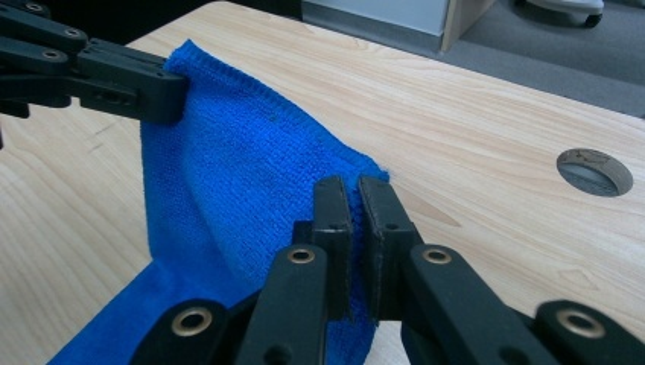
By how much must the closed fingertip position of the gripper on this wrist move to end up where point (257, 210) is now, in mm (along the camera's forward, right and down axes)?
(25, -35, 5)

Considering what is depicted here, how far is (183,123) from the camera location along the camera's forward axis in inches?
5.96

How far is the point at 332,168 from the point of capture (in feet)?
0.393

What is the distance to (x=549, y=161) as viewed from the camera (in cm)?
26.3

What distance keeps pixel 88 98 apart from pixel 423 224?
207mm

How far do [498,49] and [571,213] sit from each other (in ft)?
4.622

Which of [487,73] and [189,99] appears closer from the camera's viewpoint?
[189,99]

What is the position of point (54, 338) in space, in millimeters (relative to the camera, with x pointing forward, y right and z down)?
(208, -170, 99)

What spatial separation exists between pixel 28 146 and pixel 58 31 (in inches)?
10.87

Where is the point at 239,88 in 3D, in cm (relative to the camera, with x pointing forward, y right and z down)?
(14.0, -3.5, -4.0)

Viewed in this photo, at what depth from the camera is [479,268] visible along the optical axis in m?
0.213

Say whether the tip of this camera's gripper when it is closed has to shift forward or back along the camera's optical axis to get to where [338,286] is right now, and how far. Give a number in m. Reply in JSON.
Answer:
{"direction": "back", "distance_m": 0.035}

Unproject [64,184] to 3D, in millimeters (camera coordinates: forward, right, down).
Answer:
(295, -231, 2)

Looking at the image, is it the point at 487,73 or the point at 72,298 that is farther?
the point at 487,73

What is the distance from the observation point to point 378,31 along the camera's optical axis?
61.03 inches

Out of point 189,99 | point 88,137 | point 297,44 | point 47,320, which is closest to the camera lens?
point 189,99

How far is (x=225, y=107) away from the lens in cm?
14.3

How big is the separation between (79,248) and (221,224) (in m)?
0.178

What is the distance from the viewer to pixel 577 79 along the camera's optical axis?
1.212 meters

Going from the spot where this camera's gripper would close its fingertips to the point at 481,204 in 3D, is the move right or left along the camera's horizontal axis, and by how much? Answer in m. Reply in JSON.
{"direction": "right", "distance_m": 0.109}

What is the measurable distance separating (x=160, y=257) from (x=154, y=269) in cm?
1.6

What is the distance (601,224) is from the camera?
0.225 metres

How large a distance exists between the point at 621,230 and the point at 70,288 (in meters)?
0.380

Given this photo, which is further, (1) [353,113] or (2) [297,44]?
(2) [297,44]

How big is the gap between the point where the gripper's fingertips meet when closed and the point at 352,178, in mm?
11

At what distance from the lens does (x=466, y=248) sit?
0.223 meters

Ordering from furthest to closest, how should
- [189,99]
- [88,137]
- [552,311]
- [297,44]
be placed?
1. [297,44]
2. [88,137]
3. [189,99]
4. [552,311]
